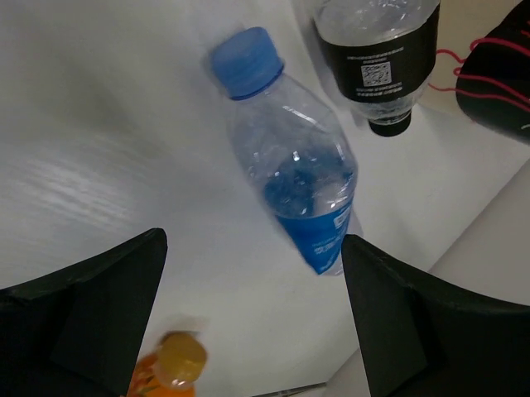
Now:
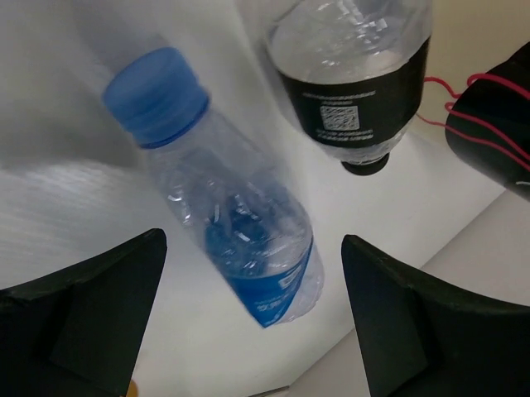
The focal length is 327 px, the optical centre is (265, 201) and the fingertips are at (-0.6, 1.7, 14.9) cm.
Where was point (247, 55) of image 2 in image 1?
[297, 40]
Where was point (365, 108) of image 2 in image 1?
[396, 63]
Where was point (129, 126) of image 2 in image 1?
[226, 81]
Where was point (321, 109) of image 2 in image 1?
[362, 68]
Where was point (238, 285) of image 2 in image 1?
[295, 229]
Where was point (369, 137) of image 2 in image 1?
[399, 89]
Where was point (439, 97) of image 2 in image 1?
[448, 65]
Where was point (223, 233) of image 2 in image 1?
[283, 182]
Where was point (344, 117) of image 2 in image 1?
[379, 73]
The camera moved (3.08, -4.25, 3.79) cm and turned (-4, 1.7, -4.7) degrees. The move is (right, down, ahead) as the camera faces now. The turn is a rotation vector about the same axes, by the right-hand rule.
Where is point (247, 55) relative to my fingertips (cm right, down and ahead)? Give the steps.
In image 1: (297, 40)
Lens distortion: small
Without the rotation = (297, 40) rotated by (4, -1.7, 4.7) degrees = (303, 14)
Shift in x = 303 - 247 = 56 px
Pixels from centre = 303 - 265 = 38 px
Depth = (focal length × move right - pixels from centre × move ahead) / shift = (327 × 3.08 - 38 × 3.79) / 56 = (1007.16 - 144.02) / 56 = 863.14 / 56 = 15.4 cm
Right of the camera = (x - centre x) × depth / focal length = (247 - 265) × 15.4 / 327 = -0.8 cm
Down from the camera = (y - centre y) × depth / focal length = (55 - 201) × 15.4 / 327 = -6.9 cm
From the fingertips = (right, down, depth) - fingertips = (-0.8, -6.9, 15.4) - (-0.6, 1.7, 14.9) = (-0.2, -8.6, 0.5) cm
Between the fingers? no
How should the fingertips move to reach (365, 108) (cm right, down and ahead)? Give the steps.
In image 1: (396, 63)
Lens distortion: small
Without the rotation = (396, 63) rotated by (4, -1.7, 4.7) degrees = (401, 48)
Shift in y = 48 - 108 = -60 px
Pixels from centre = 48 - 201 = -153 px
Depth = (focal length × move down - pixels from centre × move ahead) / shift = (327 × (-4.25) - (-153) × 3.79) / (-60) = (-1389.75 - (-579.87)) / (-60) = -809.88 / (-60) = 13.5 cm
Right of the camera = (x - centre x) × depth / focal length = (365 - 265) × 13.5 / 327 = 4.1 cm
Down from the camera = (y - centre y) × depth / focal length = (108 - 201) × 13.5 / 327 = -3.8 cm
From the fingertips = (right, down, depth) - fingertips = (4.1, -3.8, 13.5) - (-0.6, 1.7, 14.9) = (4.7, -5.5, -1.4) cm
Between the fingers? no
